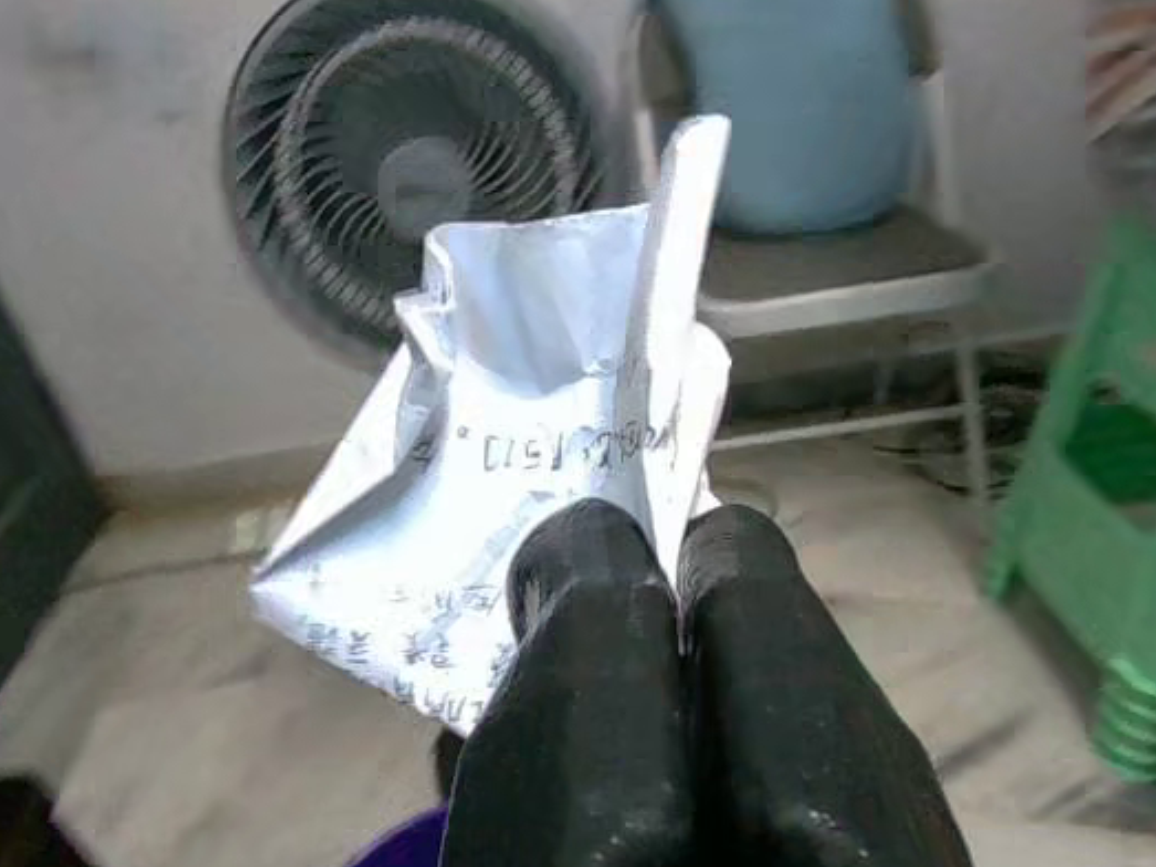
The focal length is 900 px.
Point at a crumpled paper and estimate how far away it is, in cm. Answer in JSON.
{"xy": [513, 487], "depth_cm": 12.6}
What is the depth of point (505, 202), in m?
0.60
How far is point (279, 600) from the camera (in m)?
0.12
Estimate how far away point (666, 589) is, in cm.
7.6
